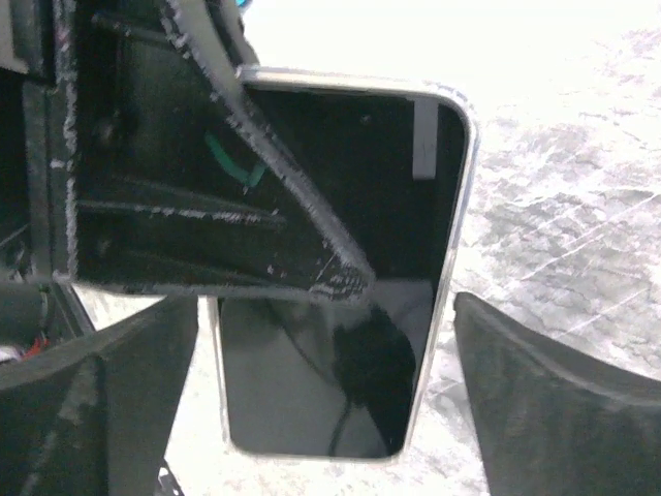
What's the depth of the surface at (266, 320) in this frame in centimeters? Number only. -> 14.5
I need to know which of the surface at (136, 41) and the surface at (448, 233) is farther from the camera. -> surface at (448, 233)
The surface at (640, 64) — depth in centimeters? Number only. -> 22.9
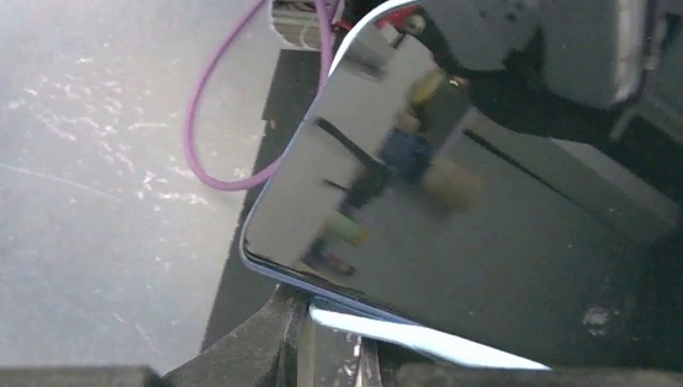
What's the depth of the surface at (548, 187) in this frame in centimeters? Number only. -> 9.2
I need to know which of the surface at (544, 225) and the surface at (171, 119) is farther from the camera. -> surface at (171, 119)
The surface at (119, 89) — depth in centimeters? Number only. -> 48.9
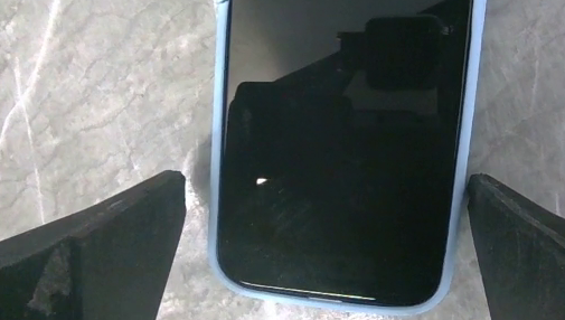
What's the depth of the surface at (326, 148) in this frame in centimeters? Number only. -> 14.4
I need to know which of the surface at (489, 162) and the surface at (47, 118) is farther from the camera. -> surface at (47, 118)
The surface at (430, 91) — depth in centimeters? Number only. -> 13.4
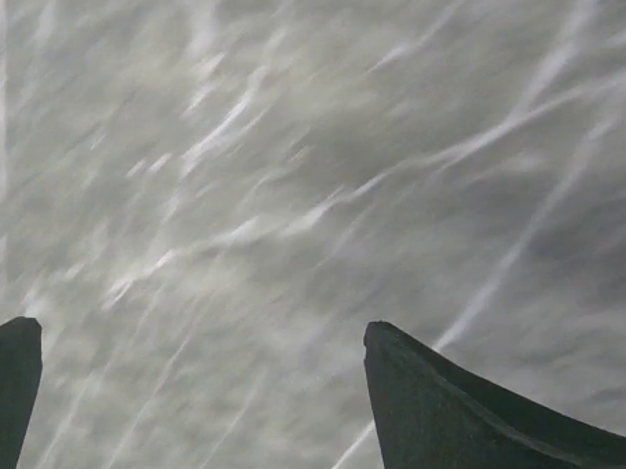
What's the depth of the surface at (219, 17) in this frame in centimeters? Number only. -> 19.8
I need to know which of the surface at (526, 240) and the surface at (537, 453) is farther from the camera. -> surface at (526, 240)
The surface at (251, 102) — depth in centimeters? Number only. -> 20.2
